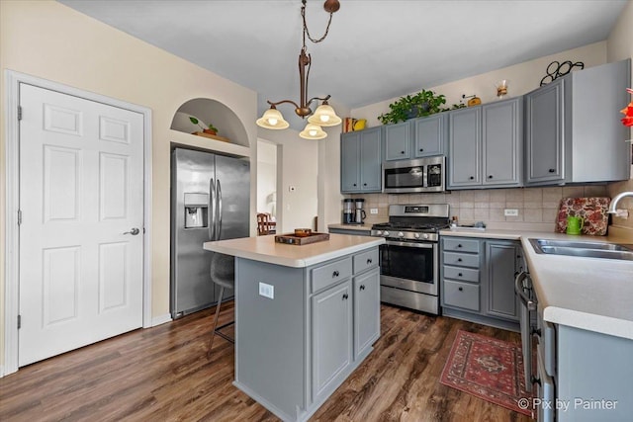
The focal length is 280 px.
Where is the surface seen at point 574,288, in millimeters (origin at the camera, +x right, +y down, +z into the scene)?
(851, 255, 923)

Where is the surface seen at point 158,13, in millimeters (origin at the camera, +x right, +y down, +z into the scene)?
(-1261, -1582, 2234)

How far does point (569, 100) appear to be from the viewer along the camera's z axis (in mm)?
2309

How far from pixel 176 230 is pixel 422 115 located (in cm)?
309

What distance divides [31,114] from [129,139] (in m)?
0.63

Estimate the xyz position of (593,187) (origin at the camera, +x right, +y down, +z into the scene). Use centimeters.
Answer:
(263, -22, 264)

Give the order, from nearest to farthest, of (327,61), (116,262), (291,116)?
(116,262)
(327,61)
(291,116)

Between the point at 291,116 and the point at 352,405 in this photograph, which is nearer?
the point at 352,405

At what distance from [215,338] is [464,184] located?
9.72 ft

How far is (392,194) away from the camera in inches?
154

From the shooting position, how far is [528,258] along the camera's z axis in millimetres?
1429

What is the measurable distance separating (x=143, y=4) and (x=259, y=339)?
259 cm

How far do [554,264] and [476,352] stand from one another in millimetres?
1319

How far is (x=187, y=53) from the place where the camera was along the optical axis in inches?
111

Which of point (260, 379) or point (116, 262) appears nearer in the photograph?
point (260, 379)

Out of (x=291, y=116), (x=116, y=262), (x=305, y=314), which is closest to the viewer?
(x=305, y=314)

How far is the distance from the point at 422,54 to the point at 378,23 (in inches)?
29.6

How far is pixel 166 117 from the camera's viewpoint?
2.81m

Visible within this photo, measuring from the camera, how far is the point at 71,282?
2229 millimetres

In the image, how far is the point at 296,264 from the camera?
136 centimetres

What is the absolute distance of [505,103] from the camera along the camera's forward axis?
111 inches

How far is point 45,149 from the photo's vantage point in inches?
81.6

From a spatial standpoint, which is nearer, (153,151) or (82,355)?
(82,355)
